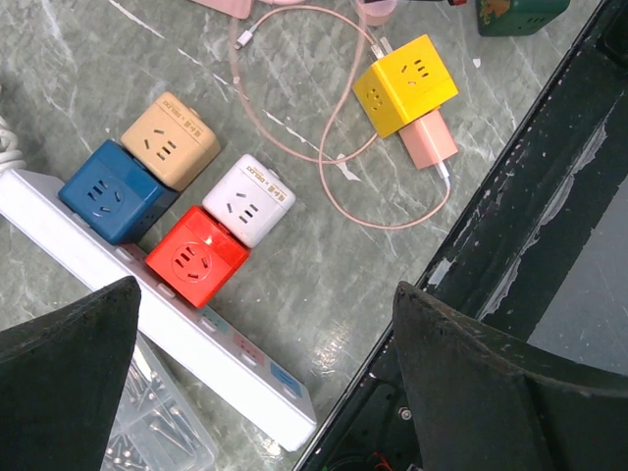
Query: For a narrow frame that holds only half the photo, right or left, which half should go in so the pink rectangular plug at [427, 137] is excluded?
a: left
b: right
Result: a
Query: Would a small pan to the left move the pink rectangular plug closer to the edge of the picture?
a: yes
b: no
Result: a
